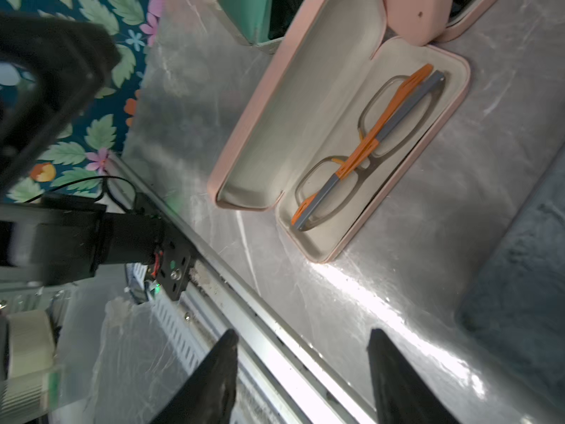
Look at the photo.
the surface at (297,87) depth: 0.16 m
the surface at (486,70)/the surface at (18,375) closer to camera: the surface at (486,70)
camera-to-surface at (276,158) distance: 0.19 m
